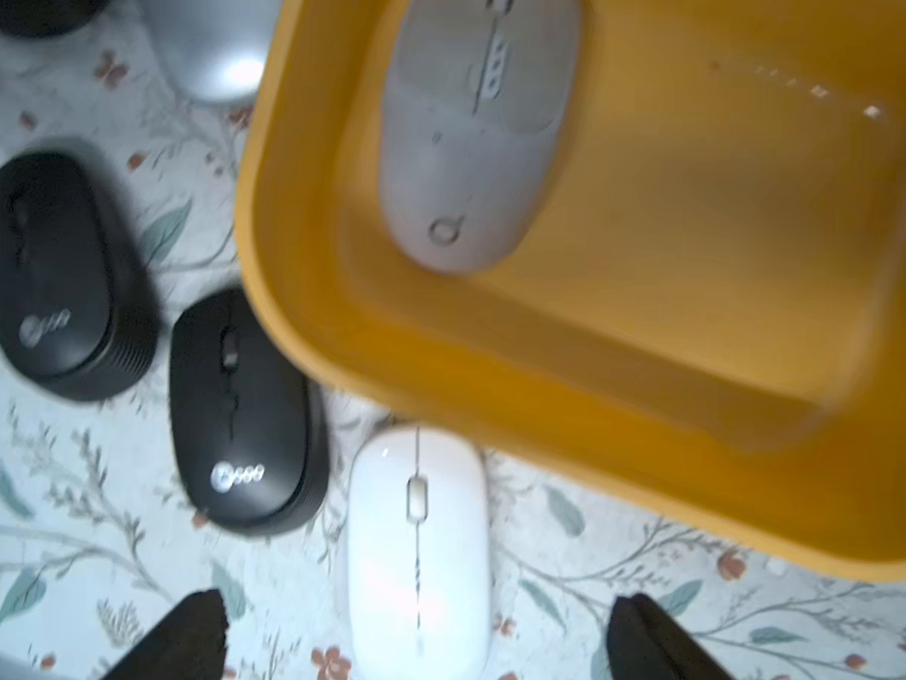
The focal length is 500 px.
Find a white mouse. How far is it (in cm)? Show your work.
Position in the image: (491, 31)
Edge pixels: (385, 84), (559, 130)
Size in the image = √((559 − 385)² + (130 − 84)²) = 180 px
Real size ≈ 6.0 cm
Depth = focal length × real size / size in the image = 500 × 6.0 / 180 = 16.7 cm
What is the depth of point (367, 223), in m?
0.21
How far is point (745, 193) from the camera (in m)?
0.20
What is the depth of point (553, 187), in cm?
20.3
